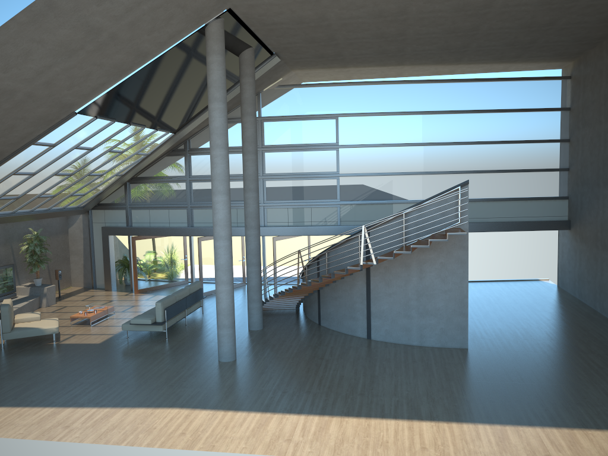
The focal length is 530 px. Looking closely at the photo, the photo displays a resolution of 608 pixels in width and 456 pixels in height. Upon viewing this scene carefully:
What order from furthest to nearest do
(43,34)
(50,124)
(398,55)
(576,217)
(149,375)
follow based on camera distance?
1. (576,217)
2. (398,55)
3. (50,124)
4. (149,375)
5. (43,34)

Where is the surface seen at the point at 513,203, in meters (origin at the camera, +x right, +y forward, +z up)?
(6.62, 16.60, 0.78)

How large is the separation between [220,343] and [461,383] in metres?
4.81

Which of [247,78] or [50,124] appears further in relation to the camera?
[247,78]

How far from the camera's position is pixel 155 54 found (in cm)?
1047

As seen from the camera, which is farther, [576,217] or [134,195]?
[134,195]

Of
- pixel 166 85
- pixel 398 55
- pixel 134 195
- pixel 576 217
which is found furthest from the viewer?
pixel 134 195

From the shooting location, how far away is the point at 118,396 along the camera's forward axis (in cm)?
928

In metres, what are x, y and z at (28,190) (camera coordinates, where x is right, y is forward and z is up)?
(-7.24, 13.82, 0.97)

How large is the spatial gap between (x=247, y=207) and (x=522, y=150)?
913 cm

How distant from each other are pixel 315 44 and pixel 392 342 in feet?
24.7

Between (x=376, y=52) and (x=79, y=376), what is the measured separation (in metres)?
10.7

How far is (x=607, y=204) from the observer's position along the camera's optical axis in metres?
13.5

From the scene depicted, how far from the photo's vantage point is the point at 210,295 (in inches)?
684

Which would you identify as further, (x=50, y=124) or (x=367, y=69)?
(x=367, y=69)

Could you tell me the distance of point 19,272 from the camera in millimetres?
16853

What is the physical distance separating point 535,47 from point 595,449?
10794 millimetres

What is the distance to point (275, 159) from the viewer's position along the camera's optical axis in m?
16.8

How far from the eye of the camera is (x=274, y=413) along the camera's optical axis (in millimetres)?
8439

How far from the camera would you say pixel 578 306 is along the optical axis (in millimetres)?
14784

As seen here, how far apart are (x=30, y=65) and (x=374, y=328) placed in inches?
339

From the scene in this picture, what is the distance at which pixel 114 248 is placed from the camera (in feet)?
67.6

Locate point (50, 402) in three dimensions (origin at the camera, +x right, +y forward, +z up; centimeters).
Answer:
(-438, 910, -301)
